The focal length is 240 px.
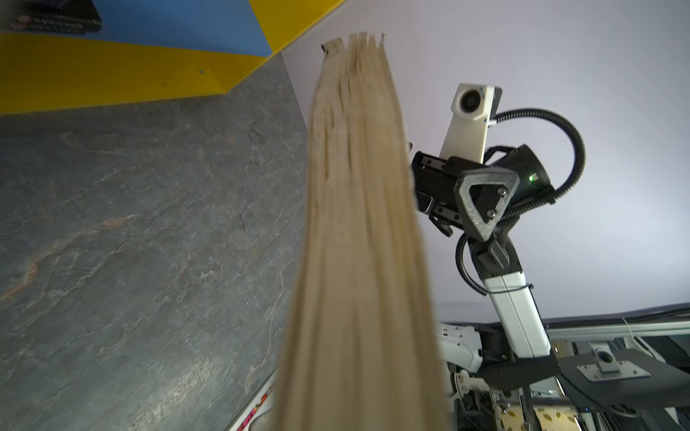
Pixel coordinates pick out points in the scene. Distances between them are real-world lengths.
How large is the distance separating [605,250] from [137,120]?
1.035 metres

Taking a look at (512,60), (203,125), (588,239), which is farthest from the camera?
(588,239)

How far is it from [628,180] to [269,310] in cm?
86.8

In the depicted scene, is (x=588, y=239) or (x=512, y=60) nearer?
(x=512, y=60)

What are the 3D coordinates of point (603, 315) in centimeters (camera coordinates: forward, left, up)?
(67.2, -70.8, -26.9)

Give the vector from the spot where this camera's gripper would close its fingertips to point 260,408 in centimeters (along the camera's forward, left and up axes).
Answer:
(29.8, 14.3, -24.7)

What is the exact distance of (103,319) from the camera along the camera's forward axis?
0.857ft

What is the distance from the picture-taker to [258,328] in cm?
42.1

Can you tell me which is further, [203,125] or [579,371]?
[579,371]

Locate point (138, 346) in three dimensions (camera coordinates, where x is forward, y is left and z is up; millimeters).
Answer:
(281, 245, -146)

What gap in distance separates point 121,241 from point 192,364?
17.3 centimetres

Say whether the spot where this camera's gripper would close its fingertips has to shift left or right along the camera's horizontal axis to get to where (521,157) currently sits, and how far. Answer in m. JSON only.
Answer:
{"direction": "right", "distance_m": 0.209}

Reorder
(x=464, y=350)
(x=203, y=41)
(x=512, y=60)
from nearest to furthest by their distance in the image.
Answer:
(x=203, y=41) < (x=464, y=350) < (x=512, y=60)

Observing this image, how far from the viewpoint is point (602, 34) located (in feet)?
1.753

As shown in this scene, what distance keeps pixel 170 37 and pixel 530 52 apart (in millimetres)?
732

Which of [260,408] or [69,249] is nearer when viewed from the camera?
[69,249]

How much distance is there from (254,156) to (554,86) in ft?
2.378

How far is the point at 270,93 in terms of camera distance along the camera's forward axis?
62.6 centimetres

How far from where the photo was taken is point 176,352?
1.024 ft

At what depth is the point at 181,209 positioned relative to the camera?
1.185 ft

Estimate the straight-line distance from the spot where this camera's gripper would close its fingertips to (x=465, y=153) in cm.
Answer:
24.3

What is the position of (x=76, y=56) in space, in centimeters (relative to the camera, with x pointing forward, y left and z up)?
(29.0, 32.8, 17.4)

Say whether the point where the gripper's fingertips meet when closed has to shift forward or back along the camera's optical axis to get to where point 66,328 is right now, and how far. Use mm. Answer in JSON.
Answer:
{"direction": "forward", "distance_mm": 144}

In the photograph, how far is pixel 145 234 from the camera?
315 mm

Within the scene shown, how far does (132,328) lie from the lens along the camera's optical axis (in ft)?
0.918

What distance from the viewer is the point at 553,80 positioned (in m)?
0.584

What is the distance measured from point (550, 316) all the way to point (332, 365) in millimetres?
927
